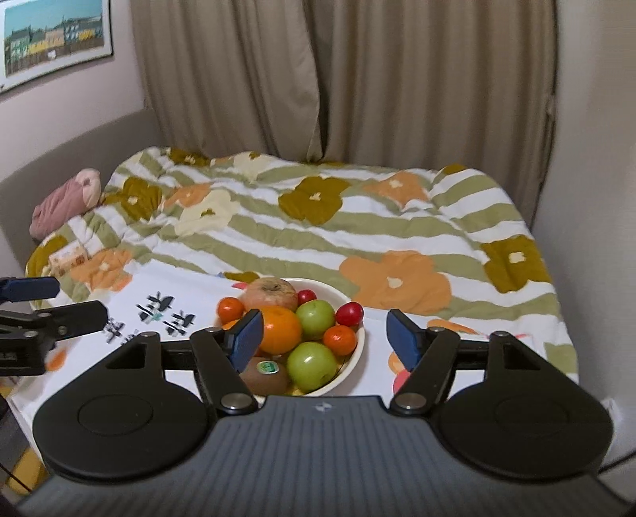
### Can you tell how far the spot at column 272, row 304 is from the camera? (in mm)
353

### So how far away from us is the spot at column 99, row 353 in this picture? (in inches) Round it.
14

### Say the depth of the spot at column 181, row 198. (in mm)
1125

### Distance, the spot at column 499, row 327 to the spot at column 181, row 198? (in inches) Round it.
47

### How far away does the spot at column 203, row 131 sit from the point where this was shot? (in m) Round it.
1.51

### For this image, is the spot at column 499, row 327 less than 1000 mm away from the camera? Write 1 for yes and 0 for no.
1

